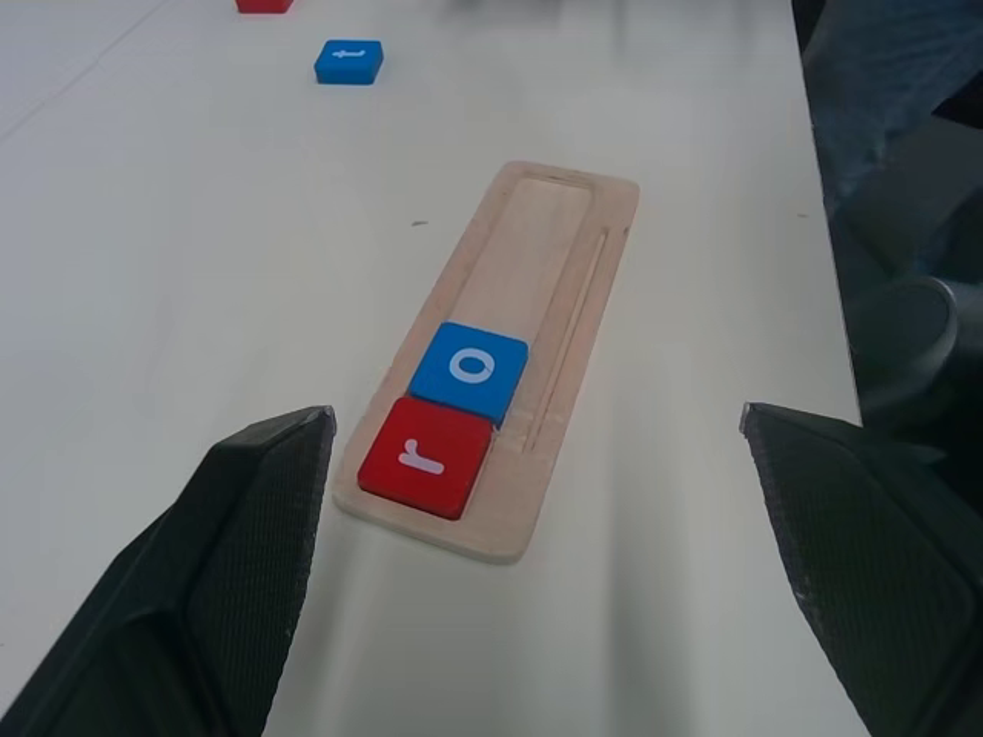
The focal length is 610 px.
Q1. The blue block @ (469, 372) — how wide is it in reality (centimeters)? A rough figure will do. Don't use digits.
A1. three centimetres

Q2. Verify: width of the wooden tray > 11 centimetres?
A2. no

Q3. The blue block @ (469, 372) and the wooden tray: which one is nearer to the camera?
A3. the blue block

